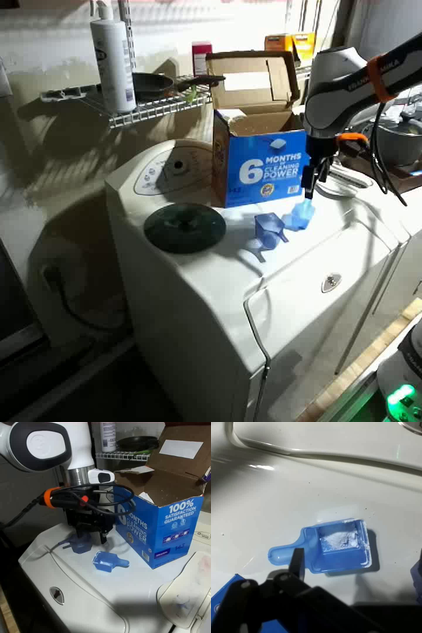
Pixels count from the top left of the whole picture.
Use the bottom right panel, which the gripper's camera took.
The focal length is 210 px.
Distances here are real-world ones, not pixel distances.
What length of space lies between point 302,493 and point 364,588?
16.6cm

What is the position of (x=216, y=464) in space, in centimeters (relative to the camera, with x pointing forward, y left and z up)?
(30.2, 13.8, 8.7)

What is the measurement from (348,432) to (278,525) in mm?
157

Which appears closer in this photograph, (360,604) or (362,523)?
(362,523)

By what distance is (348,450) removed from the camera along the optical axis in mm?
275

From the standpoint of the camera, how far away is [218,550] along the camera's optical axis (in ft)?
1.094

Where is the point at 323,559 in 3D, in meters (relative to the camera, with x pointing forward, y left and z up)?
(0.284, -0.010, -0.043)

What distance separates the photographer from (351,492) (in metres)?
0.285

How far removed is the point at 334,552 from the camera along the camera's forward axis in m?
0.286

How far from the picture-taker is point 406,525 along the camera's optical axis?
11.26 inches

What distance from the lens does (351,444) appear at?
273 millimetres

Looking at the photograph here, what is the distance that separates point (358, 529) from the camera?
0.277 meters

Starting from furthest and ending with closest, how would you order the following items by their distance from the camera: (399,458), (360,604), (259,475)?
1. (360,604)
2. (259,475)
3. (399,458)

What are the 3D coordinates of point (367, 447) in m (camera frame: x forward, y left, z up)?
(0.271, -0.065, 0.101)

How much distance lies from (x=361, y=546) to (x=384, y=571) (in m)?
0.063

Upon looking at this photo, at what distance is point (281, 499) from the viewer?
0.300m

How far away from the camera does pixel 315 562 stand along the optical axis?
0.280 meters

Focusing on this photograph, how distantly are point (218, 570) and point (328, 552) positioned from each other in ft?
0.589

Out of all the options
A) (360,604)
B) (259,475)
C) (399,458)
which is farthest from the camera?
(360,604)

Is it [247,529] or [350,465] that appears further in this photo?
[247,529]

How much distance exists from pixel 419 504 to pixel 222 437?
10.91 inches

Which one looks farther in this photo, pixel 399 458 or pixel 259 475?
pixel 259 475

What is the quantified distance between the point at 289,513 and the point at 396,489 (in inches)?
5.79
